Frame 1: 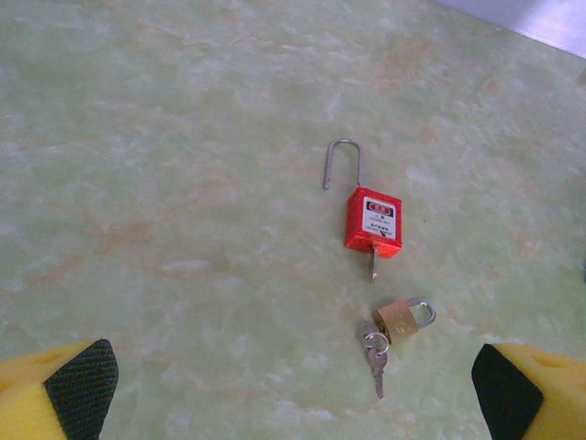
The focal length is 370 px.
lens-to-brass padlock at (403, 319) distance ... 25.9 cm.
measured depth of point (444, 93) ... 41.4 cm.
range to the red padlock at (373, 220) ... 27.8 cm.
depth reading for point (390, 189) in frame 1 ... 32.6 cm.
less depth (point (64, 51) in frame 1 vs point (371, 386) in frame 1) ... Point (371, 386) in frame 1.
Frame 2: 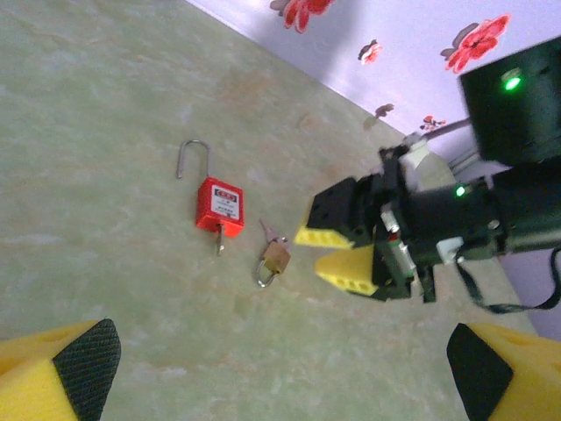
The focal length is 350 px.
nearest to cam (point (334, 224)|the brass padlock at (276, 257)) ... Point (334, 224).
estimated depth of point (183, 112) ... 37.2 cm.
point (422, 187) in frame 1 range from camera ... 33.8 cm.
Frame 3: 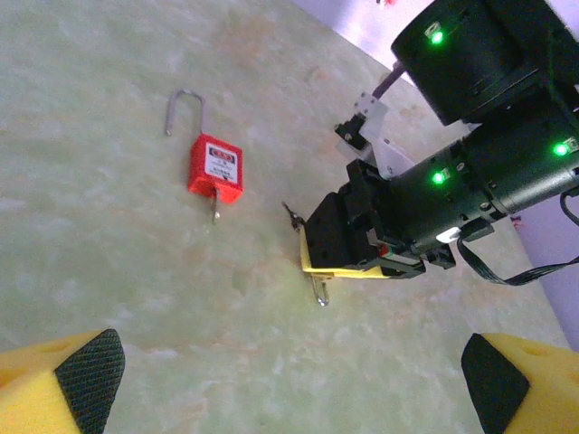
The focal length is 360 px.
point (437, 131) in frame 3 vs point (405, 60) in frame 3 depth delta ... 49.6 cm.
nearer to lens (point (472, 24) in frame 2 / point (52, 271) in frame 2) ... Point (52, 271) in frame 2.
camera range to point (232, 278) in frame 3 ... 26.2 cm.
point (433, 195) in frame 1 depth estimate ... 33.8 cm.
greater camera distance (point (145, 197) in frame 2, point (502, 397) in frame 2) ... Point (145, 197) in frame 2.
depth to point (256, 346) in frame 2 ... 27.5 cm.
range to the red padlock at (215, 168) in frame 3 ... 27.1 cm.
